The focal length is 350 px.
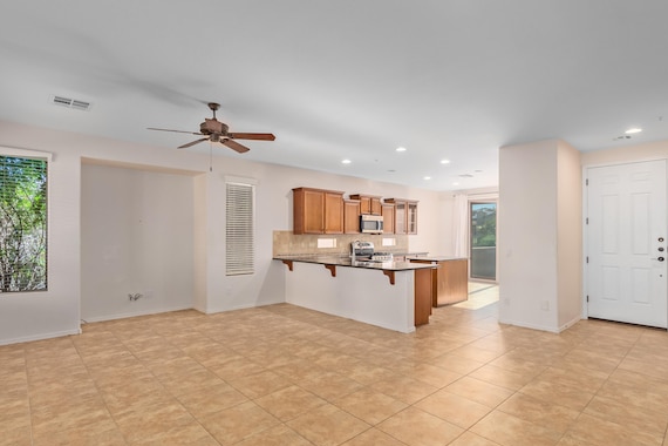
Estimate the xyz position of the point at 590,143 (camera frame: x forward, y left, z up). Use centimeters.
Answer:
(521, -365, 113)

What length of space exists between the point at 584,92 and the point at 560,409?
277 cm

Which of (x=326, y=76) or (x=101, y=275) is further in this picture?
(x=101, y=275)

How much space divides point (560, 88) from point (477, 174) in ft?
14.8

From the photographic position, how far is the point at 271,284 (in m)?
6.58

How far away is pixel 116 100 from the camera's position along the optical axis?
137 inches

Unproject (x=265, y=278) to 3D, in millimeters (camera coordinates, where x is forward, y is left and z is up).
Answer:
(6490, 1298, -1051)

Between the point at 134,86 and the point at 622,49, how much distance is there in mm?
3928

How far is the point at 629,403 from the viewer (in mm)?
2796

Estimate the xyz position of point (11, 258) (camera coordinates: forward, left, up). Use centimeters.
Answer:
(407, 394, -44)

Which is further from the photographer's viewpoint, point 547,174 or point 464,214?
point 464,214

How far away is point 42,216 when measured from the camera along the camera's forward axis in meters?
4.27

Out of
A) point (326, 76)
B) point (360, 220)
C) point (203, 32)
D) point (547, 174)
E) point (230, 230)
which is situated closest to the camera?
point (203, 32)

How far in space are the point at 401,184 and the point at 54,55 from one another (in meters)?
7.86

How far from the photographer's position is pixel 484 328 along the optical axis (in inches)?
196

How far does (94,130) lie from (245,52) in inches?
121

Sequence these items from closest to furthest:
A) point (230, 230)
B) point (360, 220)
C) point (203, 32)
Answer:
point (203, 32)
point (230, 230)
point (360, 220)

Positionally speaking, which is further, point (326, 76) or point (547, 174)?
point (547, 174)

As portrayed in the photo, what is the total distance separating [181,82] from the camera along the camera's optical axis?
3101mm

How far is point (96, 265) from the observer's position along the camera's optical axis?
5.14 metres

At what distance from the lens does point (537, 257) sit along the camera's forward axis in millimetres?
4983

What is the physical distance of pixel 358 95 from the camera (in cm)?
343

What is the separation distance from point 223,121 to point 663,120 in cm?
506
